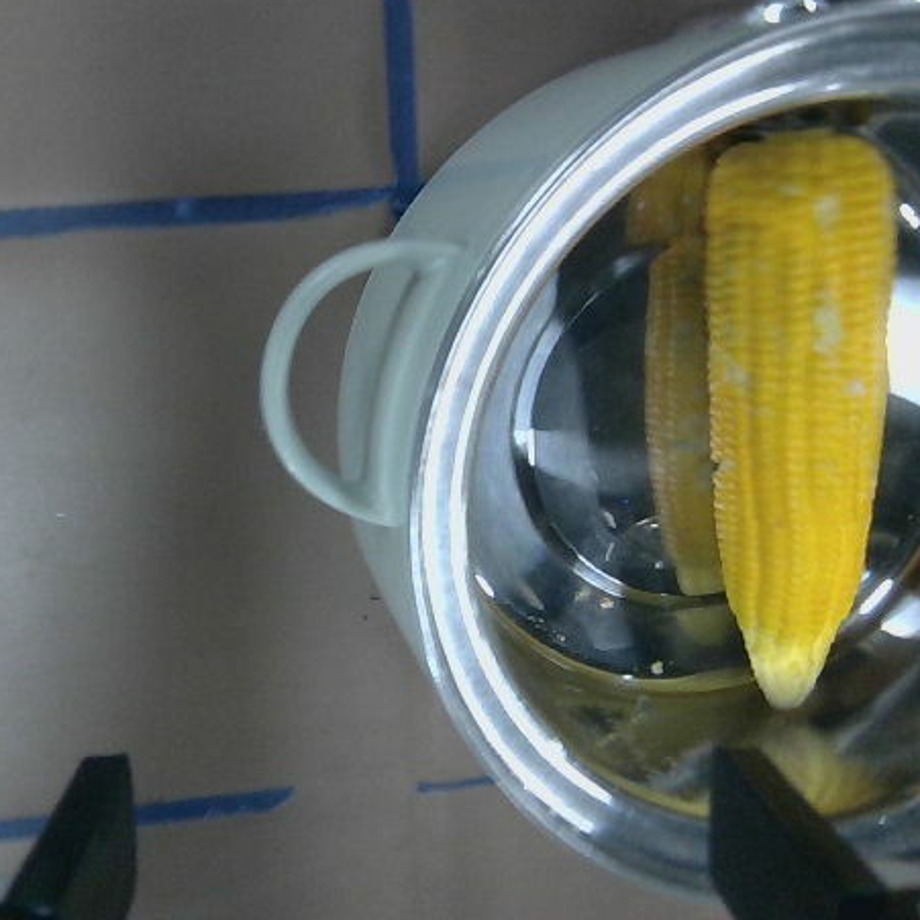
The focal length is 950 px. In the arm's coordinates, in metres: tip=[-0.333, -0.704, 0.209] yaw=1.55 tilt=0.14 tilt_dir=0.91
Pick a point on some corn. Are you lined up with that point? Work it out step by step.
Corn: at (798, 200)
Going straight down, the gripper lands at: (315, 482)
Error right in the image: about 0.127 m
Error up in the image: about 0.098 m
Image right, in the arm's axes = (cos(yaw), sin(yaw)) = (cos(1.55), sin(1.55)) = (0.021, 1.000)
Image up, in the arm's axes = (-sin(yaw), cos(yaw)) = (-1.000, 0.021)
Move = error right * image right + error up * image up = 0.127 * (0.021, 1.000) + 0.098 * (-1.000, 0.021) = (-0.095, 0.129) m
New position = tip + move = (-0.333, -0.704) + (-0.095, 0.129) = (-0.428, -0.575) m
Distance to move = sqrt((-0.095)^2 + 0.129^2) = 0.160 m
Lined up (within 0.02 m)? 0.160 >= 0.02, so no
